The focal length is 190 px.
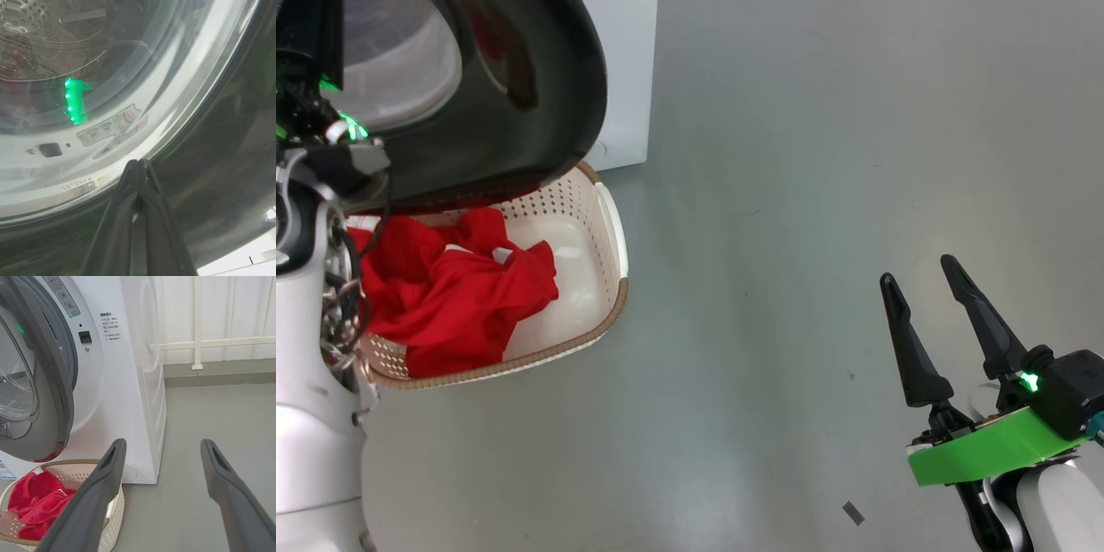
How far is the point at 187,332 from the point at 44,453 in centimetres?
121.4

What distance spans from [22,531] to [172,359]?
130.2 centimetres

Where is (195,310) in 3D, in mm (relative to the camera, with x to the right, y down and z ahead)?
(348, -628, 1155)

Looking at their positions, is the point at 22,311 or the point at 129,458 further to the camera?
the point at 129,458

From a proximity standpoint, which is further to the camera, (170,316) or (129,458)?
(170,316)

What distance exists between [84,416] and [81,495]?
1.521 ft

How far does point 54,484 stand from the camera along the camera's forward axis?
1.872 ft

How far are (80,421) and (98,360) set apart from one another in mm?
183

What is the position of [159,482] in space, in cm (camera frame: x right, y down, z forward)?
(7.2, 23.8, 63.9)

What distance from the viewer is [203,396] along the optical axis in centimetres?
111.6

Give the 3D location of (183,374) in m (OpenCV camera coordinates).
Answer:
(0.302, -0.266, 1.264)

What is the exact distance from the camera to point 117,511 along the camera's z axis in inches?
18.07

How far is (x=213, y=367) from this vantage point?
1.294 meters

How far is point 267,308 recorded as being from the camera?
105.8cm

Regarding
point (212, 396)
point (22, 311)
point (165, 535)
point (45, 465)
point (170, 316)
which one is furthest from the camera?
point (170, 316)

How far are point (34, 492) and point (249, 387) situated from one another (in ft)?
3.966

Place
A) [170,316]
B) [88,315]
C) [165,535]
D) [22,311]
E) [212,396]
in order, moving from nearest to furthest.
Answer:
1. [22,311]
2. [88,315]
3. [165,535]
4. [212,396]
5. [170,316]

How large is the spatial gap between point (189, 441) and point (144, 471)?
1.005ft

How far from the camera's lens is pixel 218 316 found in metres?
1.211

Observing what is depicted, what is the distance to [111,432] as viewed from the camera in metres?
0.509

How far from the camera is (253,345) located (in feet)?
4.211

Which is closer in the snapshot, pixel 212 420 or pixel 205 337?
pixel 212 420

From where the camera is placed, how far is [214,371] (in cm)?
123.2
